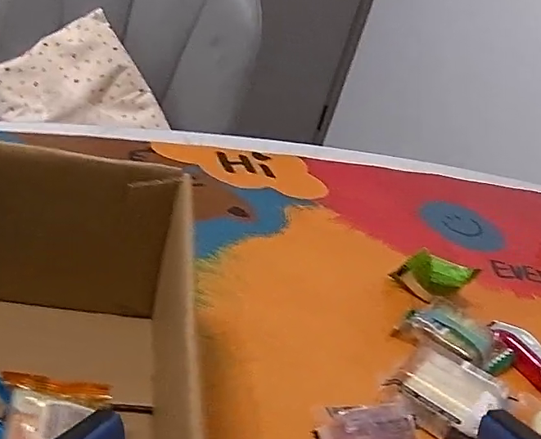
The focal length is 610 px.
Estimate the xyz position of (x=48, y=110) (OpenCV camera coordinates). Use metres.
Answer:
(-0.367, -0.185, 0.957)

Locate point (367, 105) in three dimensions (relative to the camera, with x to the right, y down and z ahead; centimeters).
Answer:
(32.7, -39.3, 203.9)

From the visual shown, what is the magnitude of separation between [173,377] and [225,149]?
1.295 ft

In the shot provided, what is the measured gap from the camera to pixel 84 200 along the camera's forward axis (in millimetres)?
303

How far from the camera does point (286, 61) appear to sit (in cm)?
213.3

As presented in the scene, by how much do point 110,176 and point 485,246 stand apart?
15.86 inches

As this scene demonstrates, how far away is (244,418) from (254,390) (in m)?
0.023

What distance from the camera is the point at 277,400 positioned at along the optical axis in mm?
331

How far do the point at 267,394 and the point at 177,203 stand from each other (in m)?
0.119

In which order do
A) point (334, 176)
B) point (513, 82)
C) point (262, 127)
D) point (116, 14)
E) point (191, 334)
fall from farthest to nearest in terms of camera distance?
point (262, 127) → point (513, 82) → point (116, 14) → point (334, 176) → point (191, 334)

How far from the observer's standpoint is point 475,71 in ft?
4.915

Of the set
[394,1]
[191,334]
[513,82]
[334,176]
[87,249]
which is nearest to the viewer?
[191,334]

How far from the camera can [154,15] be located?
1.056 metres

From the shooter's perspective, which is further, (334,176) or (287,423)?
(334,176)

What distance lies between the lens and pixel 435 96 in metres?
1.665

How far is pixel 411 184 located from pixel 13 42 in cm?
71.3

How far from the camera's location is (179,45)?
1.072 m

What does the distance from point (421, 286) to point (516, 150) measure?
1.017m

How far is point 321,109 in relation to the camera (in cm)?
227.9

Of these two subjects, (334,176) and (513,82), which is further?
(513,82)

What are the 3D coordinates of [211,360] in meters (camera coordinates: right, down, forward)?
(-0.034, 0.081, 0.345)

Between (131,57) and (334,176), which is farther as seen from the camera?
(131,57)

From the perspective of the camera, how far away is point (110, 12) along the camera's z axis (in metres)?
1.037
